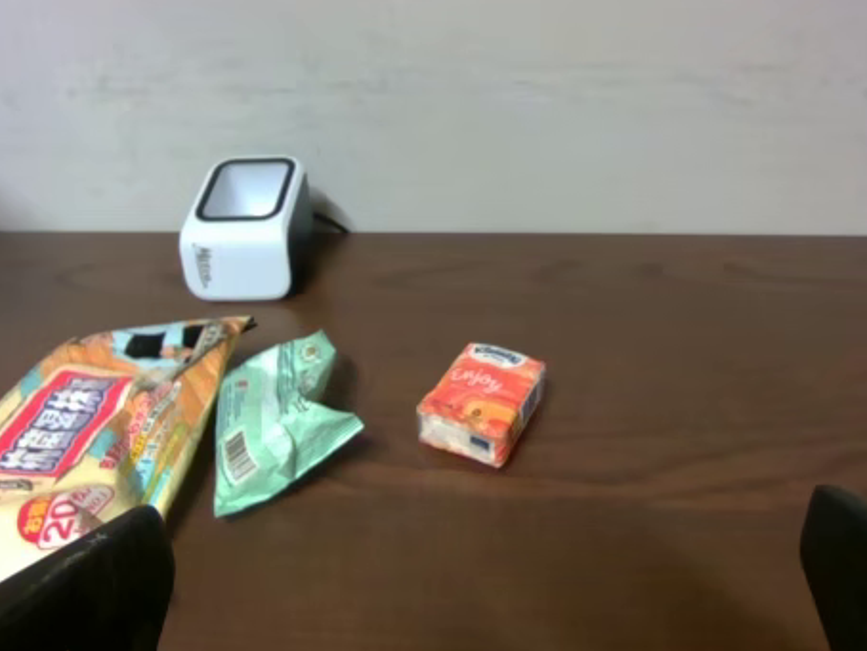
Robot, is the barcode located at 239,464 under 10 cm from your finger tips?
no

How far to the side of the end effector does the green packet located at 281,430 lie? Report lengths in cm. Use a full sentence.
Measured sideways from the fingers, the position of the green packet located at 281,430 is 9.8 cm left.

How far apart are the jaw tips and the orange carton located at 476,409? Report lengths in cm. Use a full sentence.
The orange carton located at 476,409 lies roughly 23.6 cm from the fingertips.

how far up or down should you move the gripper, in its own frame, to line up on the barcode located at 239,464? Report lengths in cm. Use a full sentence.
The up/down offset of the barcode located at 239,464 from the tool axis, in the gripper's frame, is 11.9 cm down.

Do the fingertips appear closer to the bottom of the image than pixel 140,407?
Yes.

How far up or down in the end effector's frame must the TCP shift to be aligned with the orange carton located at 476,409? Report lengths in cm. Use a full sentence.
The up/down offset of the orange carton located at 476,409 from the tool axis, in the tool frame, is 10.5 cm down.

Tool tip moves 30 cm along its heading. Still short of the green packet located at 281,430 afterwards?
no

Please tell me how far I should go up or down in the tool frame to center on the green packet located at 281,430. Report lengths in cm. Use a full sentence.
In the end effector's frame, the vertical correction needed to align with the green packet located at 281,430 is 10.4 cm down.

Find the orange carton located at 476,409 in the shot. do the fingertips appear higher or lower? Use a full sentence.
In the shot, the fingertips appear lower than the orange carton located at 476,409.

